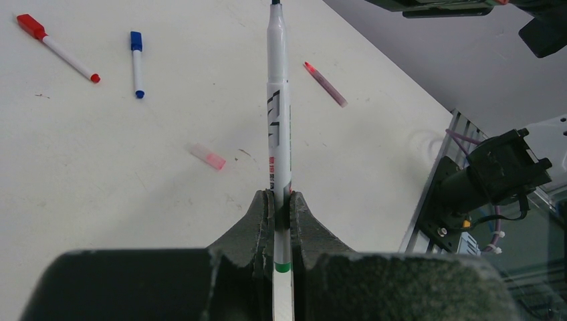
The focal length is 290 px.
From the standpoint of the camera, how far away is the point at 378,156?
0.472m

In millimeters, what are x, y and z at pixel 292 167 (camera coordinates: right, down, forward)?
(7, 5, 382)

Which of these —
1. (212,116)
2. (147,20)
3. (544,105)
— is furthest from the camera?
(544,105)

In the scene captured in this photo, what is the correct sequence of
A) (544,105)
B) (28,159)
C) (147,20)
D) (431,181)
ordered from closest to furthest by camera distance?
(28,159), (147,20), (431,181), (544,105)

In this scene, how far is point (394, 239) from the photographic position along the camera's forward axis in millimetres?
395

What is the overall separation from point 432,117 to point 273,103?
59.0 cm

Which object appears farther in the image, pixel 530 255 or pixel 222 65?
pixel 530 255

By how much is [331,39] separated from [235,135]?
1.195ft

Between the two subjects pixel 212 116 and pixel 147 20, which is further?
pixel 147 20

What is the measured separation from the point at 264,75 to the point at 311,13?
10.78 inches

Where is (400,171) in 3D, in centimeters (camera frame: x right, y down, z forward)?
(18.6, 1.3, 47.7)

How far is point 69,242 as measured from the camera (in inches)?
9.37

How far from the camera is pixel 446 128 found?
62.6cm

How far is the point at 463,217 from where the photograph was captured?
47.7cm

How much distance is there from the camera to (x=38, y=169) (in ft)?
0.838

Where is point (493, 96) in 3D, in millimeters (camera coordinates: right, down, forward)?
(464, -151, 647)

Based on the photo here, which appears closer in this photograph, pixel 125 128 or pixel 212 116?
pixel 125 128

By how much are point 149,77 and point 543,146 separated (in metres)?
0.498

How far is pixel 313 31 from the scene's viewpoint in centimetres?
59.3

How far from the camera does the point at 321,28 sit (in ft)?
2.013

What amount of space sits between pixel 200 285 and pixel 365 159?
437 mm

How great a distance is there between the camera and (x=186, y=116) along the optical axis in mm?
352

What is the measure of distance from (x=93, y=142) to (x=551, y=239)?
797 mm
